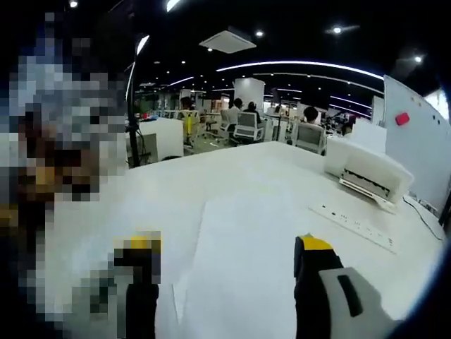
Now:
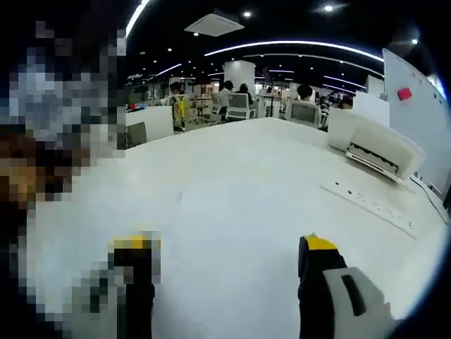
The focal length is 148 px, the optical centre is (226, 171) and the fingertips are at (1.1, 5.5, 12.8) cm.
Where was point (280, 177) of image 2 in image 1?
[278, 200]
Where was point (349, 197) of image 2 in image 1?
[332, 218]
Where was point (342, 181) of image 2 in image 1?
[330, 204]
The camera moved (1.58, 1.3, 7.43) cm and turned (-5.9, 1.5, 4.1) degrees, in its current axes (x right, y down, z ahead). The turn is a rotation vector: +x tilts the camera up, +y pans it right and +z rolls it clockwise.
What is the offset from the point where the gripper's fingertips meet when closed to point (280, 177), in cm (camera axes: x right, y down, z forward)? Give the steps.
Match in image 1: (278, 200)
Lens distortion: small
With the camera's turn undone = (278, 200) rotated by (5.9, -1.5, -4.1) degrees = (274, 181)
Shift in x = 274 - 280 = -6 px, too small to triangulate
Depth ≈ 24.6 cm
Right of the camera ≈ 9.5 cm
Down from the camera ≈ 1.1 cm
From the fingertips = (right, down, depth) - fingertips = (9.5, 1.1, 24.6) - (1.1, 5.5, 12.8) = (8.4, -4.4, 11.8) cm
Would closing now pinch that exact spot? no
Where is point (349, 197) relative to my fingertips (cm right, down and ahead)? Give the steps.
Match in image 1: (332, 218)
Lens distortion: too large to triangulate
Depth ≈ 19.0 cm
Right of the camera ≈ 21.6 cm
Down from the camera ≈ 4.5 cm
From the fingertips = (right, down, depth) - fingertips = (21.6, 4.5, 19.0) - (1.1, 5.5, 12.8) = (20.5, -1.0, 6.2) cm
Would closing now pinch that exact spot? no
